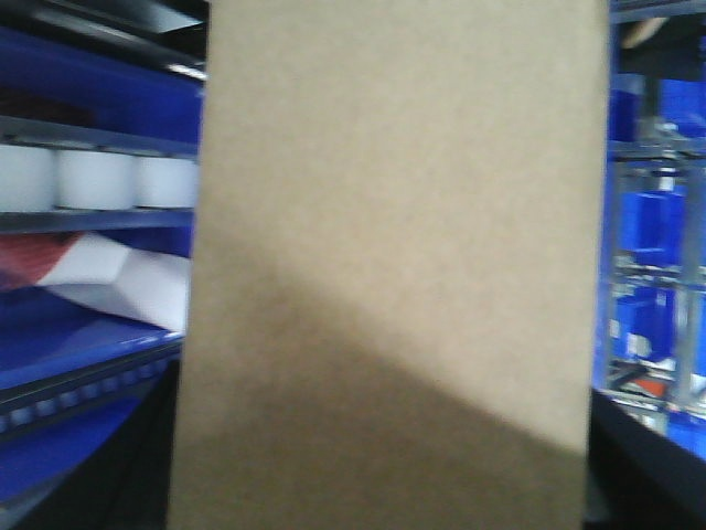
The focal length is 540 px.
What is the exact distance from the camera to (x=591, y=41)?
81mm

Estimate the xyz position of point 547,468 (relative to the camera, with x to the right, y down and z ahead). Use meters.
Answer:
(0.027, 0.030, 0.076)

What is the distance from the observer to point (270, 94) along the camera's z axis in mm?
78

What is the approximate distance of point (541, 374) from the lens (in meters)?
0.077

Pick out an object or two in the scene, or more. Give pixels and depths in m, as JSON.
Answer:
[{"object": "box", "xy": [397, 266], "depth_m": 0.075}]

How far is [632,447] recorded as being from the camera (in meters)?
0.078

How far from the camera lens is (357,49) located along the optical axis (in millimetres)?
76

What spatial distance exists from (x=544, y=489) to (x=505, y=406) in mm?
12

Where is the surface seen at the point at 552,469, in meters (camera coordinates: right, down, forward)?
(0.027, 0.031, 0.076)

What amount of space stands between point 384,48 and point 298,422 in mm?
53

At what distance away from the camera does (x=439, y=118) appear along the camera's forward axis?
0.248ft

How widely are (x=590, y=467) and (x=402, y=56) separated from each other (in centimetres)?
6.9

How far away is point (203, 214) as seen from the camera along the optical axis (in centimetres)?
8.0

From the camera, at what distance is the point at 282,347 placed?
0.251ft

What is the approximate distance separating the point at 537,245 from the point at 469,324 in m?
0.015
